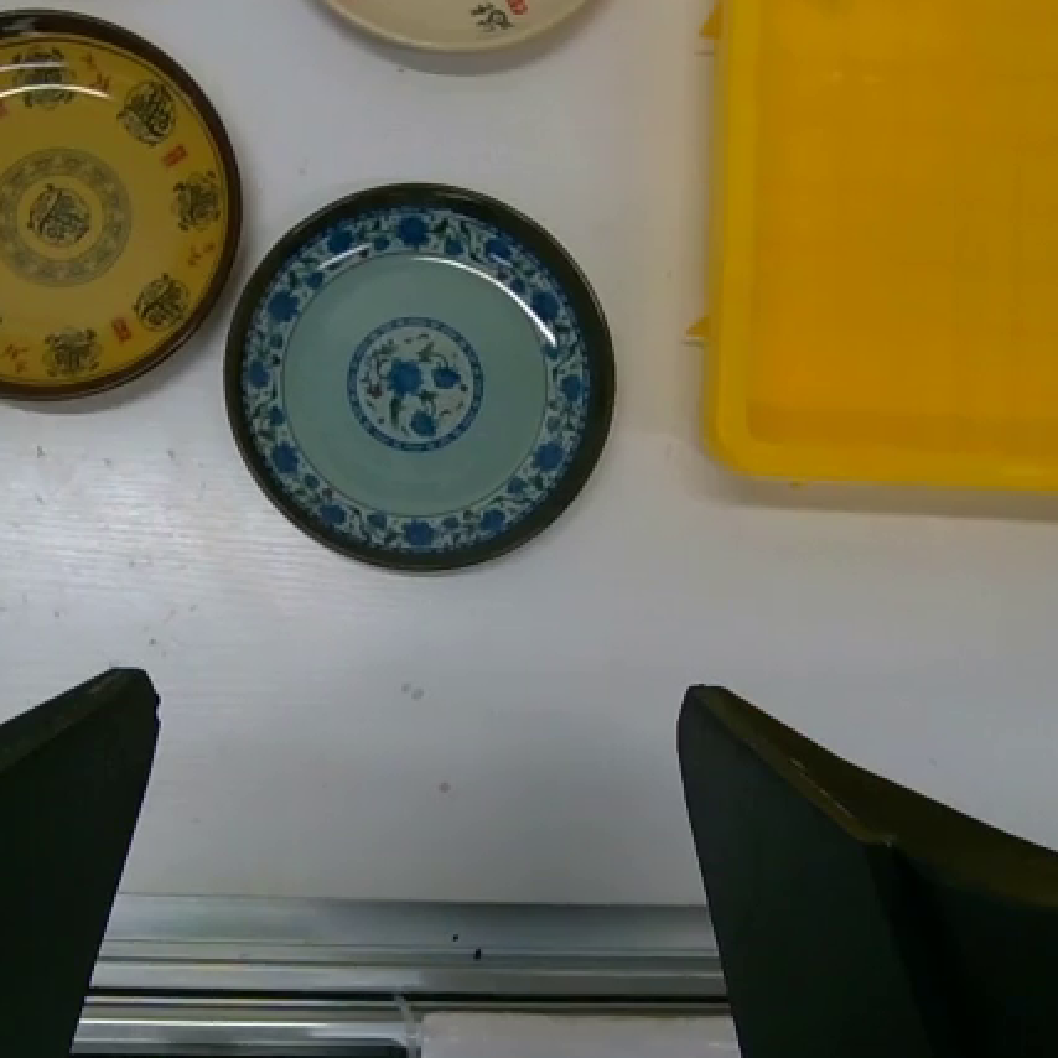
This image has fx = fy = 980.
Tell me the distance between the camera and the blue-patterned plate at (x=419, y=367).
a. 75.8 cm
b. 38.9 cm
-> b. 38.9 cm
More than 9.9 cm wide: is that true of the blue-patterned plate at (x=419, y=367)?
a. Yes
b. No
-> a. Yes
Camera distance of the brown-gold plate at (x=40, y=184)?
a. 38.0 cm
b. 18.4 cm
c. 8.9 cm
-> a. 38.0 cm
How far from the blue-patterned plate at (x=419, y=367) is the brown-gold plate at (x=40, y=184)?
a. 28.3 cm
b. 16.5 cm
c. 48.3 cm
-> b. 16.5 cm
